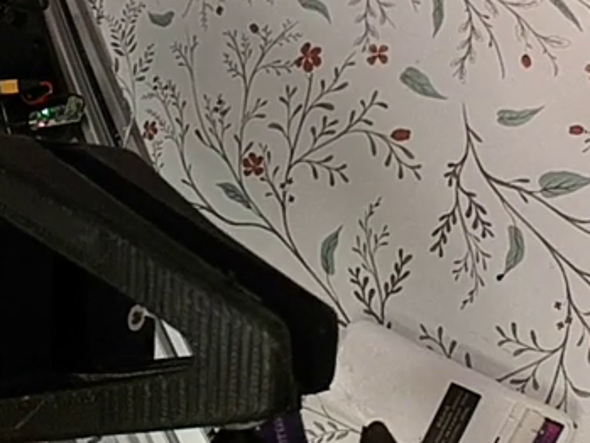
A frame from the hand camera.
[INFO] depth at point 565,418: 25.4 cm.
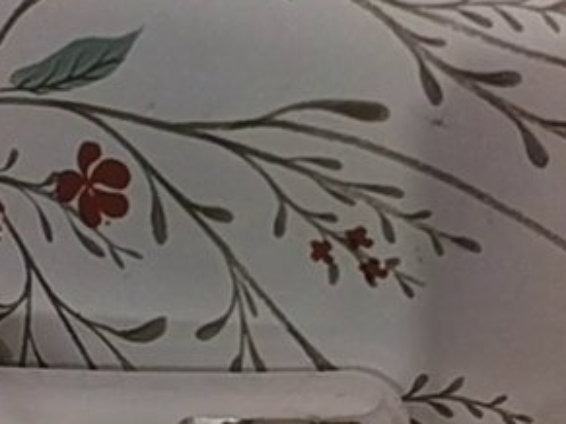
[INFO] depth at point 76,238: 11.8 cm.
